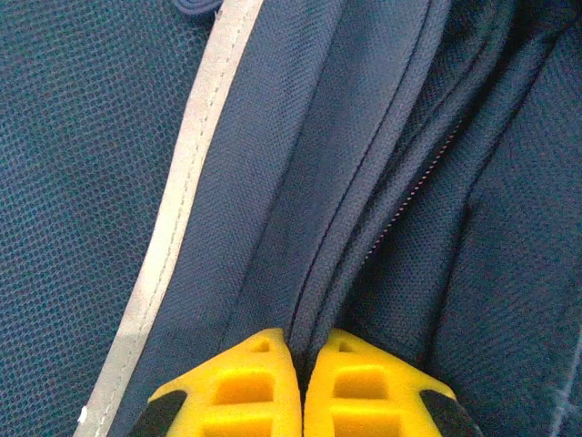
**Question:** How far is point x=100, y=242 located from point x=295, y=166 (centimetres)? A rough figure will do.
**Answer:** The distance is about 6 centimetres.

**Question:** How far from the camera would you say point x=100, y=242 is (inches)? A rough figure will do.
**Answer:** Roughly 4 inches.

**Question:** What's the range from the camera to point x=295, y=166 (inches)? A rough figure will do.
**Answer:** About 4 inches.

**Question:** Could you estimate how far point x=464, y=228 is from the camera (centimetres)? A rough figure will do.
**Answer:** 8 centimetres from the camera.

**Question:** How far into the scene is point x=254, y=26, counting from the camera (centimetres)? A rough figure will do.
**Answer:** Roughly 9 centimetres.

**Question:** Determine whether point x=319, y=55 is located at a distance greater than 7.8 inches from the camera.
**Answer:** No

